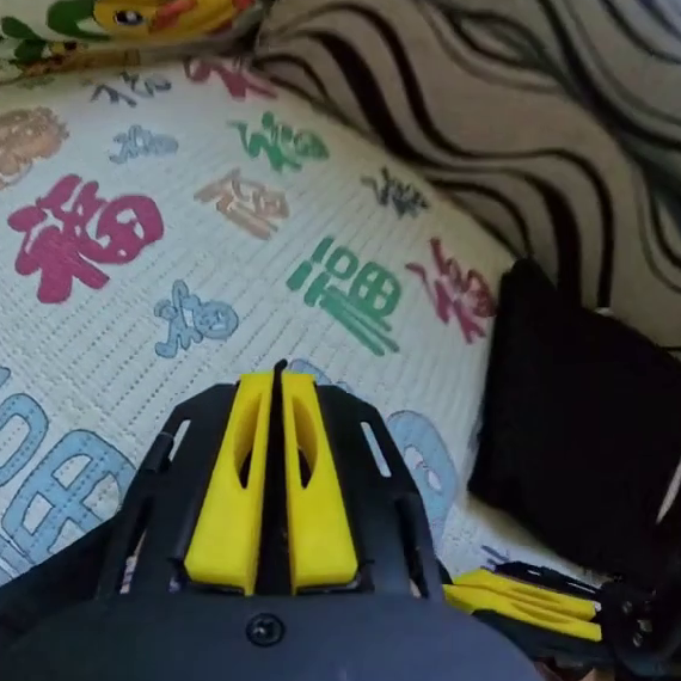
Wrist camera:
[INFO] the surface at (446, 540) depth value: 204 mm
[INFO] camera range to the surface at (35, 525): 105 mm
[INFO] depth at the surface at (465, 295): 326 mm
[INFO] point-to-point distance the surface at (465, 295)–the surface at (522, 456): 159 mm
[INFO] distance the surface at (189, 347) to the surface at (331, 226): 165 mm
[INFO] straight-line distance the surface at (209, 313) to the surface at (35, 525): 162 mm
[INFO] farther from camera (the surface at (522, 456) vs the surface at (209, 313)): the surface at (522, 456)
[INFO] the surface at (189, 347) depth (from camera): 186 mm
